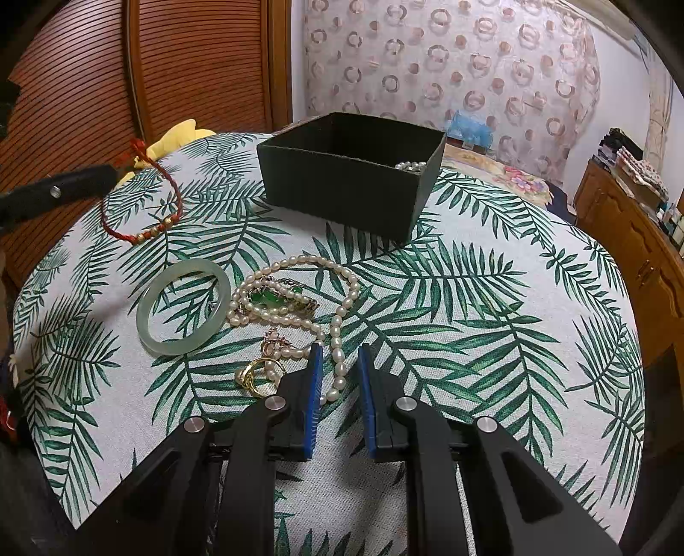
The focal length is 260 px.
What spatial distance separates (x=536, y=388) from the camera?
0.113 metres

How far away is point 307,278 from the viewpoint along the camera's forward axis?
16.4cm

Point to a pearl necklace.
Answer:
(299, 295)

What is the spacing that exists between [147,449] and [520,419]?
0.196 meters

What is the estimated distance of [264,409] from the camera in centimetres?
7.4

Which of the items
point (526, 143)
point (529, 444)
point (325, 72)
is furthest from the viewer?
point (325, 72)

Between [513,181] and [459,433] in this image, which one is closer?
[459,433]

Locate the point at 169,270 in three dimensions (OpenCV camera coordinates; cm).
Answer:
(-12.8, -1.4, 16.7)

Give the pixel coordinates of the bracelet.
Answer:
[143, 201]

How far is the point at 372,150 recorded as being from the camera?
257mm

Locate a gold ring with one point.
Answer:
[257,377]

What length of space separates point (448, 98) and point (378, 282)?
202.5 centimetres

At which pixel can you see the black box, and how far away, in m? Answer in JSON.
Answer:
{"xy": [342, 171], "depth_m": 0.163}

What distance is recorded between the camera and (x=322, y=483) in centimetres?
9.1

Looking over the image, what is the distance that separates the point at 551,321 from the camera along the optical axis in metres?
0.141

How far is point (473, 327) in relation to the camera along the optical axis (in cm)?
14.1

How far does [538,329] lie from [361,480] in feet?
0.467

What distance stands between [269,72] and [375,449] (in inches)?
60.23

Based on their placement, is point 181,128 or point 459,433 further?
point 181,128

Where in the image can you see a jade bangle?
(184, 306)

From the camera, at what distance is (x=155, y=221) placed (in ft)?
0.699

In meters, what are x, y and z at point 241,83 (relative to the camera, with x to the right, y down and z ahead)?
(-0.463, -0.955, 0.883)
